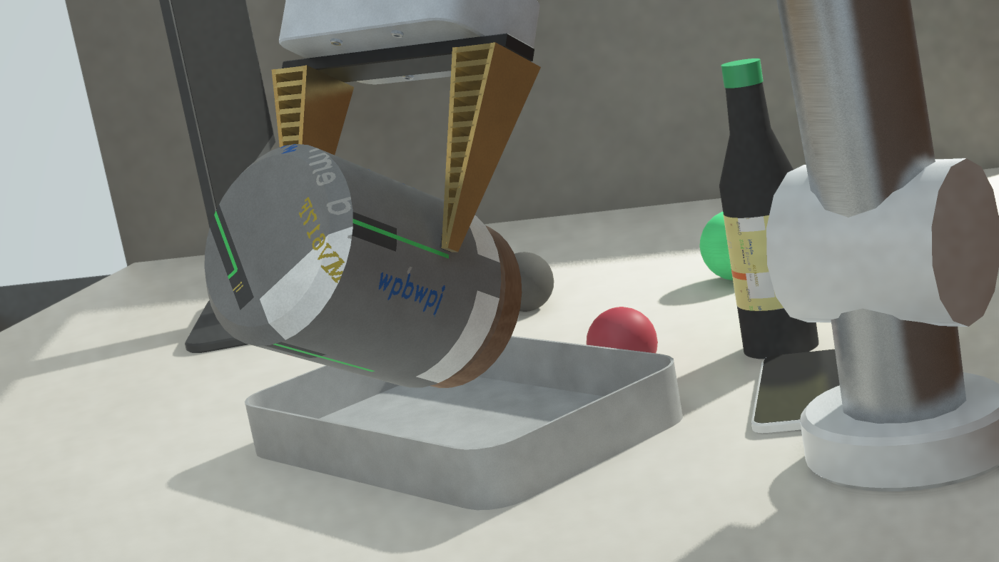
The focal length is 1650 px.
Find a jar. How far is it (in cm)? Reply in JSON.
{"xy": [357, 273], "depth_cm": 61.0}
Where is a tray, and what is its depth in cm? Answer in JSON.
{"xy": [472, 421], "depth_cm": 127.0}
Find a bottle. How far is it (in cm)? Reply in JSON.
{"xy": [749, 215], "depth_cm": 127.3}
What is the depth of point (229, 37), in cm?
174.2
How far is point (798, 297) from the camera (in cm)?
102.0
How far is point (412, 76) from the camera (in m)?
0.712
